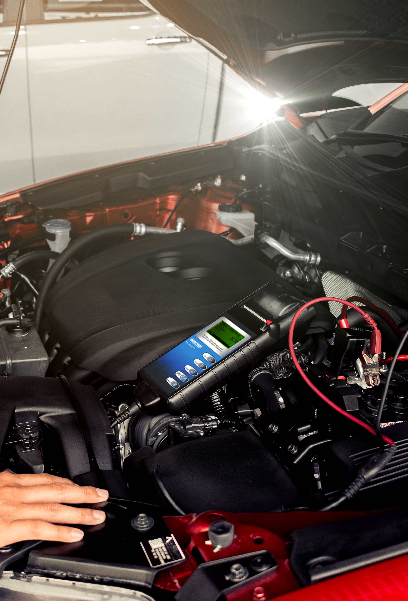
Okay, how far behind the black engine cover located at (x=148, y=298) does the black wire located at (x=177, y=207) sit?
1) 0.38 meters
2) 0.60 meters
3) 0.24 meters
2)
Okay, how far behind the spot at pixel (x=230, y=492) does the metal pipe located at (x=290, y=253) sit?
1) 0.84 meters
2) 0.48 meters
2)
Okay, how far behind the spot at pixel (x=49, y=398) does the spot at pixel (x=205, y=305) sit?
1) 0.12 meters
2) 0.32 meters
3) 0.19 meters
3)
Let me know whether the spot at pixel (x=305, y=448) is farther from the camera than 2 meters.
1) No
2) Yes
1)
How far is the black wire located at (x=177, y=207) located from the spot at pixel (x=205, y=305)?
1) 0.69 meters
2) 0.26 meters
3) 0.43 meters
1)
